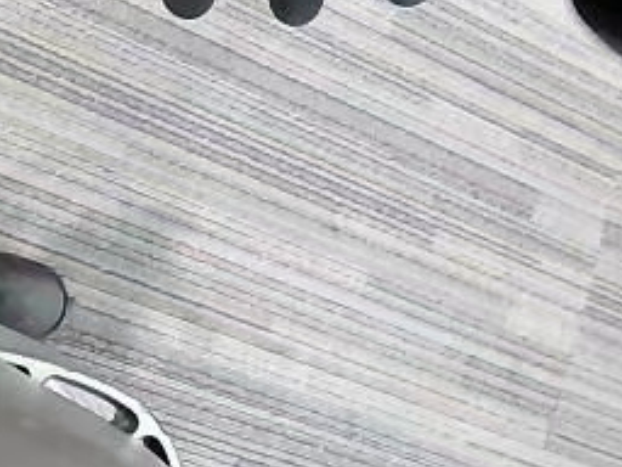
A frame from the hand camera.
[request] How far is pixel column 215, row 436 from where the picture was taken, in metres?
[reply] About 0.593 m
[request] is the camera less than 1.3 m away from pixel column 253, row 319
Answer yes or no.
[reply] Yes
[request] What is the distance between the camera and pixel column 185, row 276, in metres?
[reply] About 0.579 m
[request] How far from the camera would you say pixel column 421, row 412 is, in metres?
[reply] About 0.649 m
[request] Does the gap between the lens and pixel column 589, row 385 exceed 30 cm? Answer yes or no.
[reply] Yes
